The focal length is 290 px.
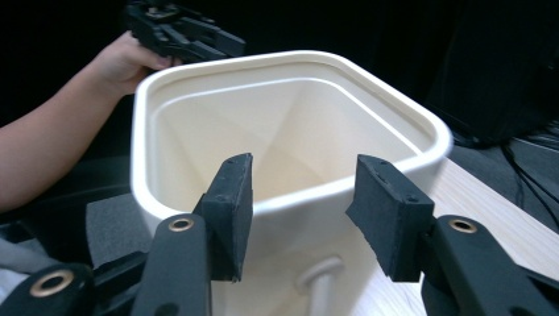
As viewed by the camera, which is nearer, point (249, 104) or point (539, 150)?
point (249, 104)

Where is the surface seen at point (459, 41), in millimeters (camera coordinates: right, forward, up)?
(957, 1505, 616)

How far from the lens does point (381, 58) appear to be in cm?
172.9

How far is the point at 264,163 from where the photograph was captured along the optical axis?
0.307m

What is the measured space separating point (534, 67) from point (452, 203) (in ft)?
4.283

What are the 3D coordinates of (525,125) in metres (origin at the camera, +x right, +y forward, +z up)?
(1.460, 1.683, 0.189)

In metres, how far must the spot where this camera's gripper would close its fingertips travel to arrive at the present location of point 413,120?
0.110

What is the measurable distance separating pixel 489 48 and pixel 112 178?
173.8 centimetres

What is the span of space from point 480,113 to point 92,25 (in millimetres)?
1901

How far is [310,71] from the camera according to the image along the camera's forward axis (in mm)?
269

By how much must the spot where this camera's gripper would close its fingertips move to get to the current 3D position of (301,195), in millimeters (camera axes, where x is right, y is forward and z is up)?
(1, 12, -10)

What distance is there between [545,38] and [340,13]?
0.913 metres

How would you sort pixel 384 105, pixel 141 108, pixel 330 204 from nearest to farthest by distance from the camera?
pixel 330 204, pixel 141 108, pixel 384 105

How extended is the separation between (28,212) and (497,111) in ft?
6.377

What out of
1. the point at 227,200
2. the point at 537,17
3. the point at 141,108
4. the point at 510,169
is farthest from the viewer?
the point at 510,169

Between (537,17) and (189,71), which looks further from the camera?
(537,17)

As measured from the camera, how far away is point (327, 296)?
17.3cm

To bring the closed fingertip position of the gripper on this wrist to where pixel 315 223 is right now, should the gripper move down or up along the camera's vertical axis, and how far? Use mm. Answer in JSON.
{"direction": "down", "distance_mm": 25}

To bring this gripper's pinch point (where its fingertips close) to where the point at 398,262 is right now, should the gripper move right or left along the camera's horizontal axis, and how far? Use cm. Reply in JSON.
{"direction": "right", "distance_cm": 2.3}

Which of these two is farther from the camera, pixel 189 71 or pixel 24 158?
pixel 24 158

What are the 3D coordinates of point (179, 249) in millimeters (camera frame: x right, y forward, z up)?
(-21, 60, -19)

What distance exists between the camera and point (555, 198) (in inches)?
55.44

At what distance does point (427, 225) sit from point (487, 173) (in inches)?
72.57

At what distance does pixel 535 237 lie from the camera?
46.6cm

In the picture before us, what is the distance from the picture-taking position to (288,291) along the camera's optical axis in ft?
0.588

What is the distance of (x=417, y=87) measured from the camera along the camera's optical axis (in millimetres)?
1716

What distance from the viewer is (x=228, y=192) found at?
7.8 centimetres
